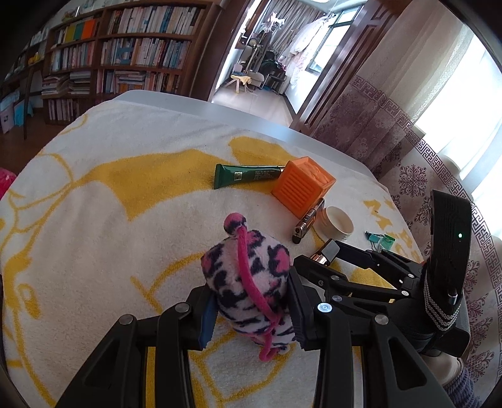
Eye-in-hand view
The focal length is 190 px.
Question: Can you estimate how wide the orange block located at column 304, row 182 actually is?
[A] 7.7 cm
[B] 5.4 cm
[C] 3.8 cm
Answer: [B] 5.4 cm

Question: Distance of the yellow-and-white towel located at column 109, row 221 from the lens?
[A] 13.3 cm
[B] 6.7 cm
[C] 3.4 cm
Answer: [A] 13.3 cm

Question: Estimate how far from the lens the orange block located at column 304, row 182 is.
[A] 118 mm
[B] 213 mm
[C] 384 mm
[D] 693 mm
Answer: [B] 213 mm

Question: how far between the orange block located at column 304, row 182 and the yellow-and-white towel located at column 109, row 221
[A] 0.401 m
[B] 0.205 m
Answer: [B] 0.205 m

